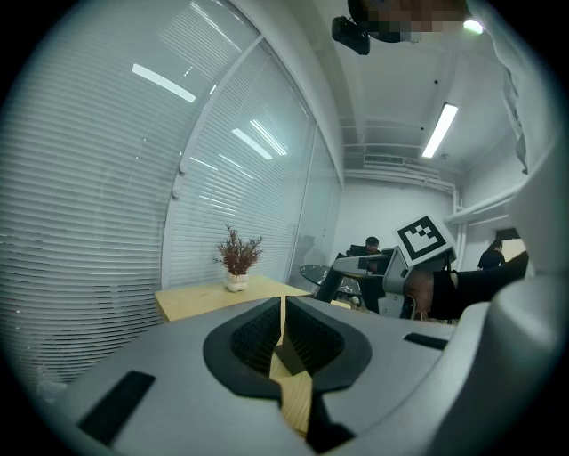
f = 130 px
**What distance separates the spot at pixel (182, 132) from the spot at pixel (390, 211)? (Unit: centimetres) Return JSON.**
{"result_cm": 379.2}

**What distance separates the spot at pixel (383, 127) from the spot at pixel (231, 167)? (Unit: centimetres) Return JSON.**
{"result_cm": 310.7}

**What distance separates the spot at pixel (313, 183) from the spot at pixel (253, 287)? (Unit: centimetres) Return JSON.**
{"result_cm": 133.5}

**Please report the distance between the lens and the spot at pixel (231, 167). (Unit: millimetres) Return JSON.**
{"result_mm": 622}

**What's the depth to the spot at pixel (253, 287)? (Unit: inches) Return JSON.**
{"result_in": 25.3}

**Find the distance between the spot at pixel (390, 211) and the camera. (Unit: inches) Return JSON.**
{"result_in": 107.7}

